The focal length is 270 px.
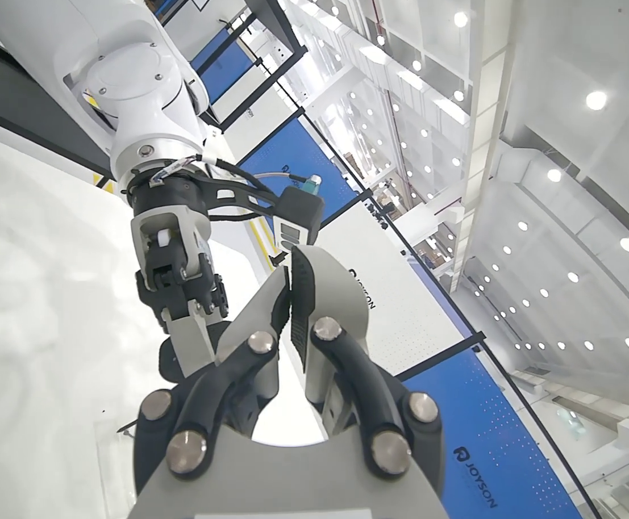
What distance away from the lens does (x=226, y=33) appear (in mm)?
2038

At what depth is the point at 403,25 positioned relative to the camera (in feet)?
9.82

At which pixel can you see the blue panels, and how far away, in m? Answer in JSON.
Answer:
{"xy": [473, 423], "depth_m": 1.304}

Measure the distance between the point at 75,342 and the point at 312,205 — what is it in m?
0.30

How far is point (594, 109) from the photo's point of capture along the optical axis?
6.900 feet

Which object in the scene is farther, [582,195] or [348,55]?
[348,55]

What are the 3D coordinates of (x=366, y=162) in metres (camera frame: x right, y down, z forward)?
(0.880, -1.702, 4.689)

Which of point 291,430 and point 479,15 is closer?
point 291,430

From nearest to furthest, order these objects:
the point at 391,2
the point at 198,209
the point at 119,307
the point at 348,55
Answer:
the point at 198,209, the point at 119,307, the point at 391,2, the point at 348,55

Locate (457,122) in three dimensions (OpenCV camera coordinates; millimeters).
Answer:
(1622, -1559, 3026)

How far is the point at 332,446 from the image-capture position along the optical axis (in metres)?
0.06

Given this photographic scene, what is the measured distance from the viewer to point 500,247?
4.33 meters

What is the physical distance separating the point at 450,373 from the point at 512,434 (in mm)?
368

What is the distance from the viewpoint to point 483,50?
2.20 m

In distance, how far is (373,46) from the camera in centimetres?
345.5

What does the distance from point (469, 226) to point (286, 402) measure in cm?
448.8

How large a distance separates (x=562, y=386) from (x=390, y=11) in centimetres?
588.7

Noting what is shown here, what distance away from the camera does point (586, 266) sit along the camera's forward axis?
3.12 metres
